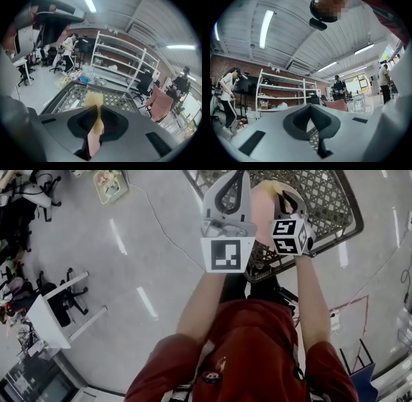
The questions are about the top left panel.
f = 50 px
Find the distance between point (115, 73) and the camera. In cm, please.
Point (115, 73) appears at a camera distance of 248.0 centimeters.
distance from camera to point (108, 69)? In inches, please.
Seen from the camera, point (108, 69) lies at a depth of 72.3 inches.
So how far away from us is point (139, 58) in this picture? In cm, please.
The distance from the camera to point (139, 58) is 192.0 centimeters.
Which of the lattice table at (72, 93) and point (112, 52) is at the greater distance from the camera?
Of the two, the lattice table at (72, 93) and point (112, 52), the farther is point (112, 52).
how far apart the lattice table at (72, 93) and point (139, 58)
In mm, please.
Point (139, 58) lies at a distance from the lattice table at (72, 93) of about 3068 millimeters.
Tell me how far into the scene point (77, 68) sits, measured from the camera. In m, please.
Point (77, 68) sits 2.536 meters from the camera.
